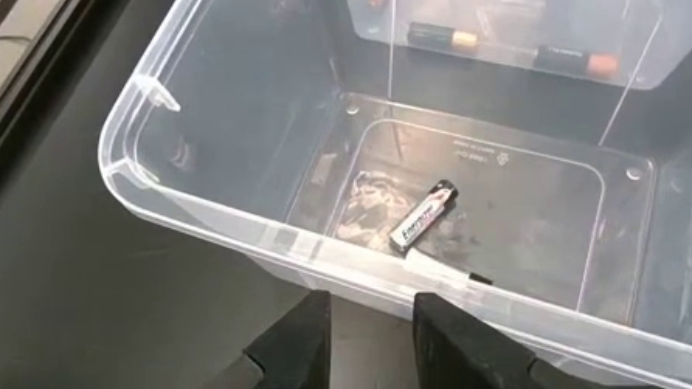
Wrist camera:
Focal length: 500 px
Depth of point (253, 17) from the viewer? Measure in millimeters. Roughly is fine. Tell me briefly.
Answer:
The camera is 272 mm from point (253, 17).
Let me know the depth of point (643, 261). Measure in millimeters. Roughly is fine. Tell me briefly.
Answer:
That's 315 mm.
Quick check: how far is point (193, 251) from point (574, 37)? Measure in millimeters. Roughly is fine. Tell me briefly.
Answer:
Just about 274 mm.
How far is point (574, 37) from where the picture was taken? Measure in millimeters. Roughly is fine. Tell me briefly.
Answer:
Its depth is about 293 mm.
Find which of point (17, 196) and point (180, 98) lies farther from the camera. Tell me briefly.
Answer:
Point (17, 196) is further.
Find the distance between point (193, 251) and the camera. Measure in millimeters. Roughly is fine. Tell me briefly.
Answer:
348 mm from the camera.
Tell me how far into the scene point (666, 228) sits, measured from the camera. Measure in millimeters. Roughly is fine. Tell me briefly.
Answer:
Point (666, 228) sits about 311 mm away.
